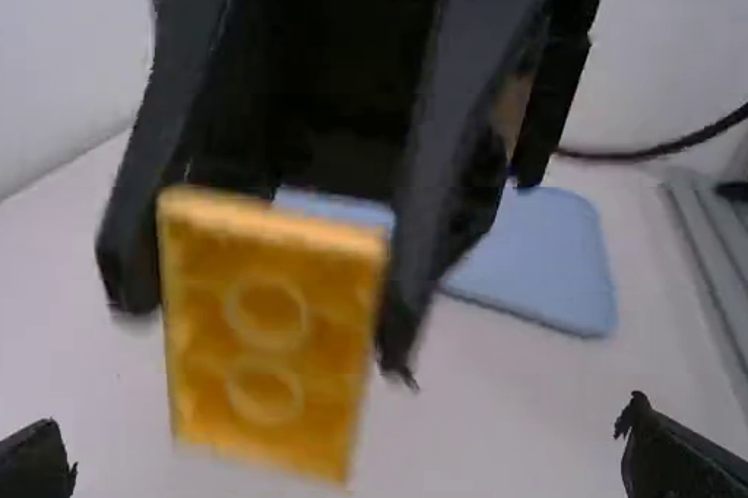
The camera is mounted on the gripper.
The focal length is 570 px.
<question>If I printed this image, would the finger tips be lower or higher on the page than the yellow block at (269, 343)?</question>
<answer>lower</answer>
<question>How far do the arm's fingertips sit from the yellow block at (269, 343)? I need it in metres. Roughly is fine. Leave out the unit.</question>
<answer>0.03</answer>
